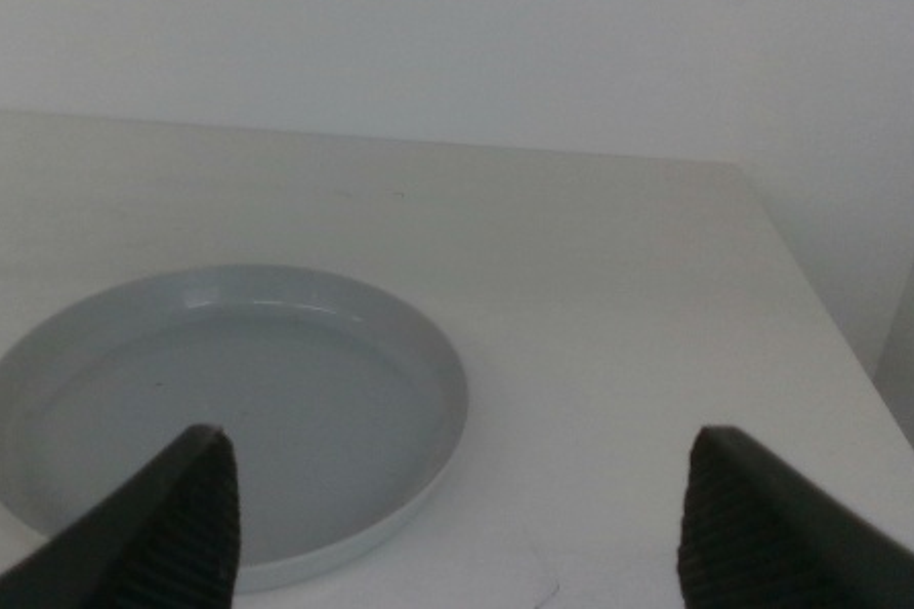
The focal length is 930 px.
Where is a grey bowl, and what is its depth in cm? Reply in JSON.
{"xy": [269, 351], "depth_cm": 42.2}
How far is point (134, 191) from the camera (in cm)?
55.3
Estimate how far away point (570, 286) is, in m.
0.500
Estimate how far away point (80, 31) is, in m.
0.627
